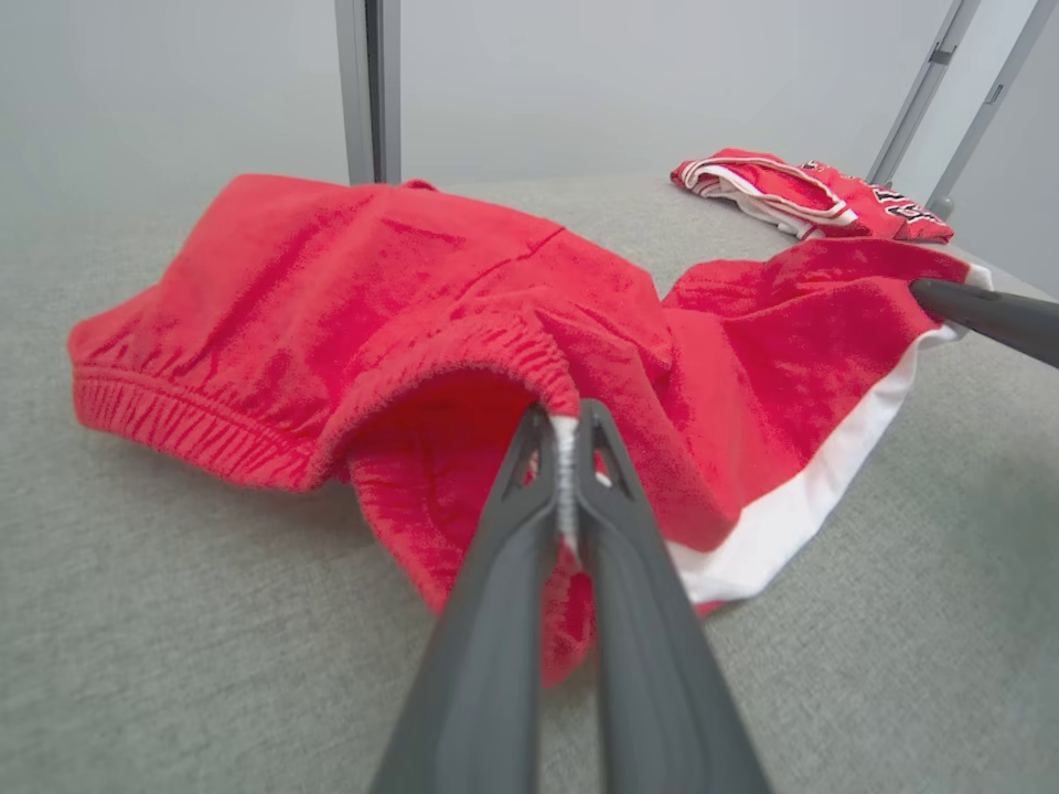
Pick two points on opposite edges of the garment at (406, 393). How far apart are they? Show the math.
Real size ≈ 27.6 cm
Endpoints: (69, 352), (867, 450)
Size in the image = √((867 − 69)² + (450 − 352)²) = 804 px
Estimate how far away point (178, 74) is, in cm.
48.8
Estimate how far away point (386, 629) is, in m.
0.15
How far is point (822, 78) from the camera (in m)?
0.92
